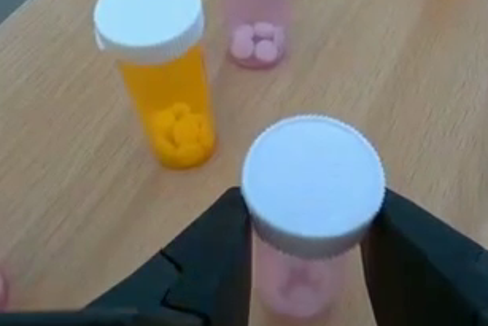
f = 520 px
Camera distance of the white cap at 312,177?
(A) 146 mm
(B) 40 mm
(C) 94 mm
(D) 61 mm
(C) 94 mm
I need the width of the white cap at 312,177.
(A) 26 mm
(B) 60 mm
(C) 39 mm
(A) 26 mm
